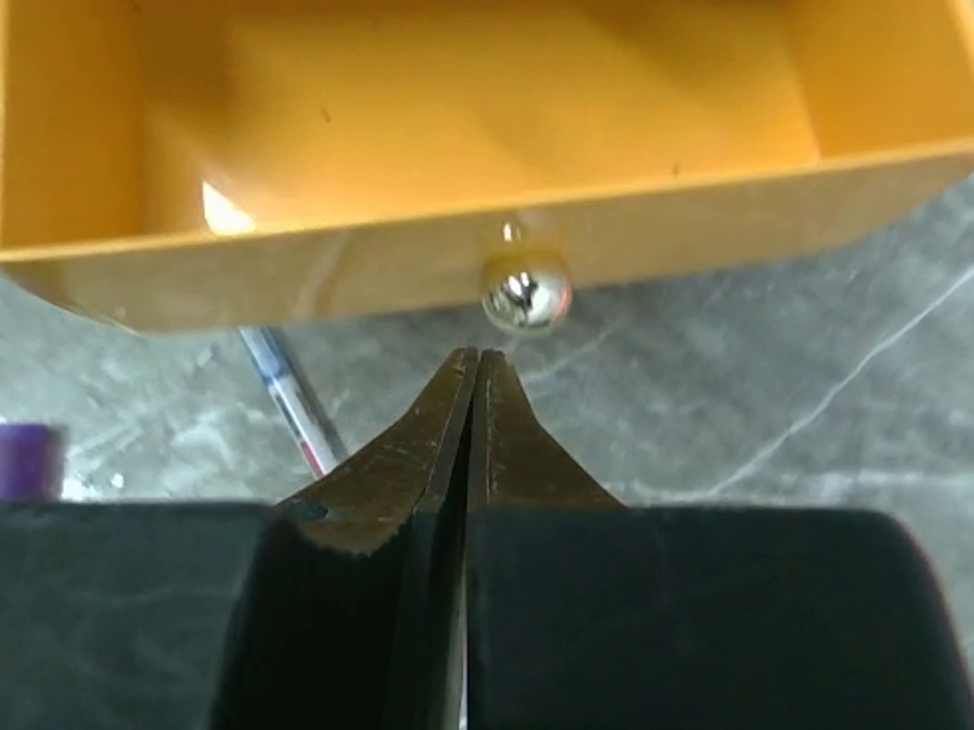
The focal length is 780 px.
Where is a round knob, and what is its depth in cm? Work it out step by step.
Location: (527, 295)
Edges: (484, 298), (571, 298)
Size in the image = 571 - 484 = 87 px
Real size ≈ 2.1 cm
Depth = focal length × real size / size in the image = 780 × 2.1 / 87 = 18.8 cm
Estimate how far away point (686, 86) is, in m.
0.25
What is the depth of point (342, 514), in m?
0.07
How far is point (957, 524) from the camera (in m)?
0.32
